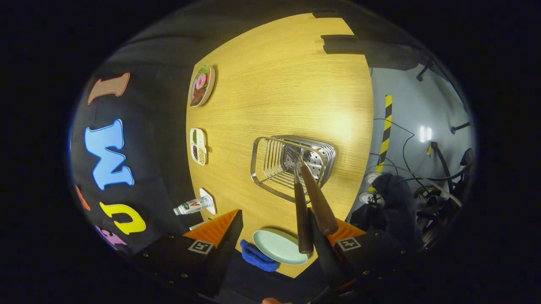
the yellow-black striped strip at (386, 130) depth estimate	662 millimeters
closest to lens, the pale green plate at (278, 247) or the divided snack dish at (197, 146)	the pale green plate
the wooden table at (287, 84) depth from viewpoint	240 millimeters
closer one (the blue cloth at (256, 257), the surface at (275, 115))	the surface at (275, 115)
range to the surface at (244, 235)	471 millimeters
